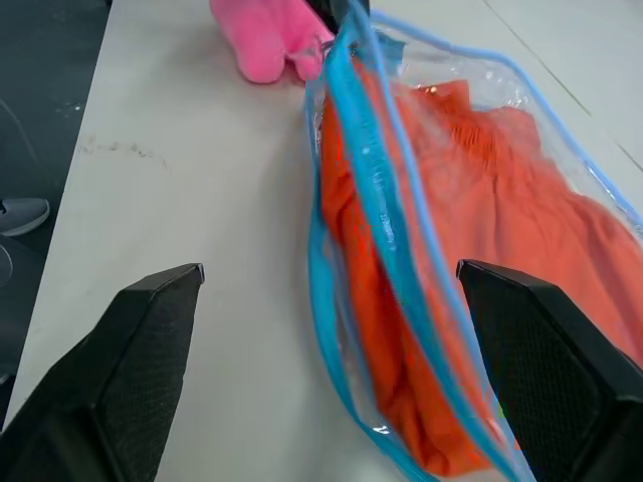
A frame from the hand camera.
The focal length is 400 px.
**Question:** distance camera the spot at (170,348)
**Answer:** approx. 0.079m

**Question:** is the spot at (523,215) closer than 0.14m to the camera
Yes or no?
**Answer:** no

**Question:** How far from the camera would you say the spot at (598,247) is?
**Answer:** approx. 0.224m

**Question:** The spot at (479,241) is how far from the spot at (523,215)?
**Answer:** approx. 0.043m

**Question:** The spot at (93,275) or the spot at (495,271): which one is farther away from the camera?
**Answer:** the spot at (93,275)

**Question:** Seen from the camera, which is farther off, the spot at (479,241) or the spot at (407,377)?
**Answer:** the spot at (479,241)

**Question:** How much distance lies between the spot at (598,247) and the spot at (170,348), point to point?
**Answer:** approx. 0.240m

